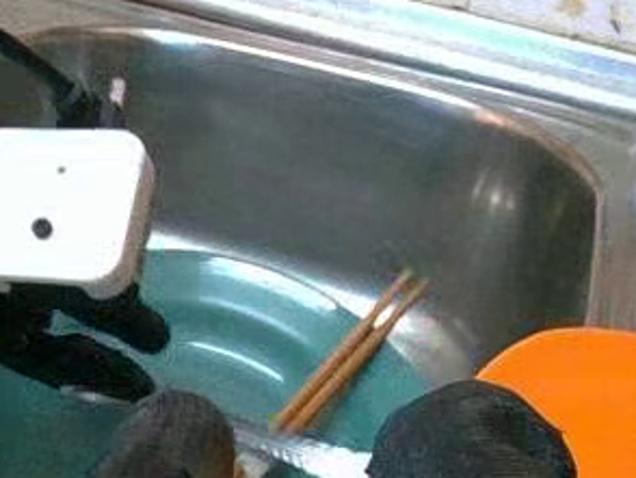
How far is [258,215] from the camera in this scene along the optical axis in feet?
1.798

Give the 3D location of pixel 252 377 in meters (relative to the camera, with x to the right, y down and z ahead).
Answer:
(-0.032, 0.067, 0.413)

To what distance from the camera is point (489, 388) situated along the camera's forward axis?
10.0 cm

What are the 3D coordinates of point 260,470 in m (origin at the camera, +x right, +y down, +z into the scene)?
(-0.024, 0.096, 0.354)

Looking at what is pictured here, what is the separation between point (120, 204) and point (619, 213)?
251mm

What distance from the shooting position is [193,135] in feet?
1.792

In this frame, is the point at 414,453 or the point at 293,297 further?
the point at 293,297

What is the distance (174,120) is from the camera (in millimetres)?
545

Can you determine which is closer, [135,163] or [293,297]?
[135,163]

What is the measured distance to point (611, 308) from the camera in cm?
33.0

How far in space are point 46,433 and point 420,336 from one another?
0.227 meters

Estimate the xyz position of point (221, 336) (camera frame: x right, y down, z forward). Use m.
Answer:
(-0.048, 0.048, 0.425)

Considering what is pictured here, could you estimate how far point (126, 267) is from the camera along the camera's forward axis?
0.231m

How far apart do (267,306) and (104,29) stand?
22.0 cm

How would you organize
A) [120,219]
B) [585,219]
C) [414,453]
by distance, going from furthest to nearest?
[585,219] > [120,219] > [414,453]

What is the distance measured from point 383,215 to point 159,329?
23.5 cm

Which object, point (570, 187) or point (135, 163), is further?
point (570, 187)

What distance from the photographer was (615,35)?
1.802ft

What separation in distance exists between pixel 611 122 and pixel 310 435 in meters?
0.249

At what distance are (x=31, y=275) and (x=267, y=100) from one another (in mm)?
320

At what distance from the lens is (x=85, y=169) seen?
24.1 cm

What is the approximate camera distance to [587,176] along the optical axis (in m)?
0.435

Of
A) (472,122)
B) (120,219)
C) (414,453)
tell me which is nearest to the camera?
(414,453)
